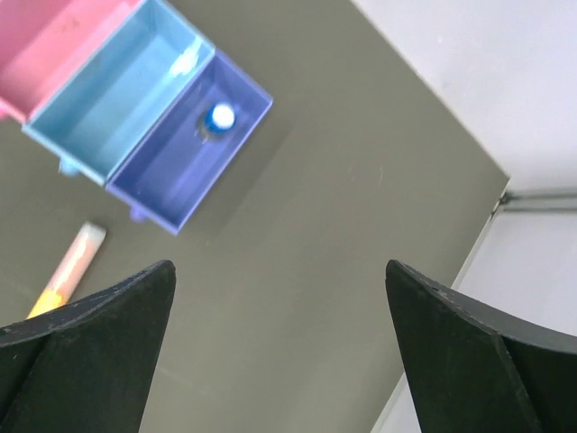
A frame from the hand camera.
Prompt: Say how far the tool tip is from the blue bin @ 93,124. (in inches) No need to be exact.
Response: 12

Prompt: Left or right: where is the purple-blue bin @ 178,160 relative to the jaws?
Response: left

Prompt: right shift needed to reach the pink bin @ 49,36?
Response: nope

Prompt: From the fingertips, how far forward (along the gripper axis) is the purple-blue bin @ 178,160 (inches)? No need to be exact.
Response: 9

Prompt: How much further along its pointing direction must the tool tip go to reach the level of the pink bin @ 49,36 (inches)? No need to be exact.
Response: 11

